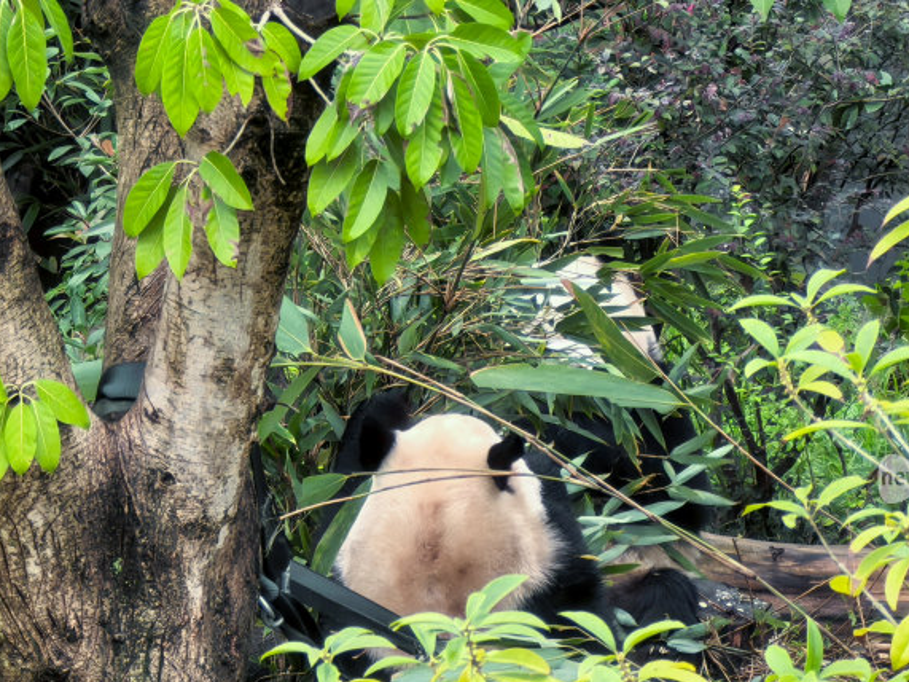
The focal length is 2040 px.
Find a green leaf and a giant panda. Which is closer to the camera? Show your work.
Green leaf: pixel (573, 384), depth ≈ 286.5 cm
Giant panda: pixel (475, 523), depth ≈ 365.7 cm
Compare the depths: 286.5 < 365.7
Closer: green leaf
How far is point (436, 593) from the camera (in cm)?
365.9
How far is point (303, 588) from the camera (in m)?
2.759
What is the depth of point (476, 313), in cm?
405.7
